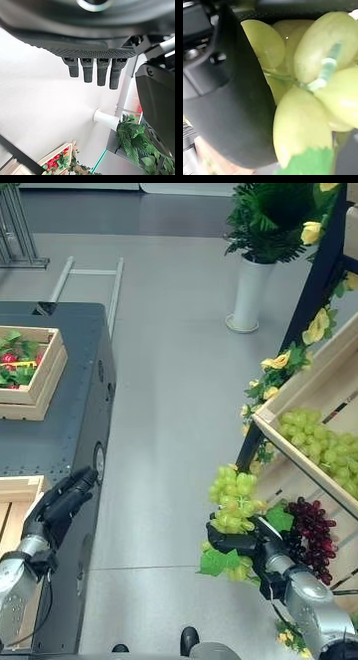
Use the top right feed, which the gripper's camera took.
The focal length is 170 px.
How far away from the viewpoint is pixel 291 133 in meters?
0.063

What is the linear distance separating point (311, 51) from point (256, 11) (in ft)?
0.086

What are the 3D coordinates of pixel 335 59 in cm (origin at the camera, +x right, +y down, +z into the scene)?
(2.5, -1.1, 6.6)

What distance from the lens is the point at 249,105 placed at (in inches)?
2.40

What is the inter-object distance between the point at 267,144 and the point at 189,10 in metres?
0.057

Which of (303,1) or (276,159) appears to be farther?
(276,159)

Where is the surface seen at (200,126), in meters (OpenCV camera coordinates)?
(-0.025, 0.014, 0.062)

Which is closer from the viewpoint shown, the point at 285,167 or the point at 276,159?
the point at 285,167

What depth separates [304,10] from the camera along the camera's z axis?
6.0 cm

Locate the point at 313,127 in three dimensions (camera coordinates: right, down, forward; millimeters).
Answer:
(16, 14, 64)

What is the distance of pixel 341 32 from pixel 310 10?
15 mm

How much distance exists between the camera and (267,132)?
0.072 metres

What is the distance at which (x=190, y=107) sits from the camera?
5.6 centimetres

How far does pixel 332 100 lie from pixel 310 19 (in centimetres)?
3.8

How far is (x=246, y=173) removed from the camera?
78.8 cm

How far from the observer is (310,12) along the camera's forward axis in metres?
0.065

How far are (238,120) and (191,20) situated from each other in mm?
35

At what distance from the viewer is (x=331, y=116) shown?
70 mm

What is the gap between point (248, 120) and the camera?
6.4 cm

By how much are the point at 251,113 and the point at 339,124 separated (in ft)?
0.118
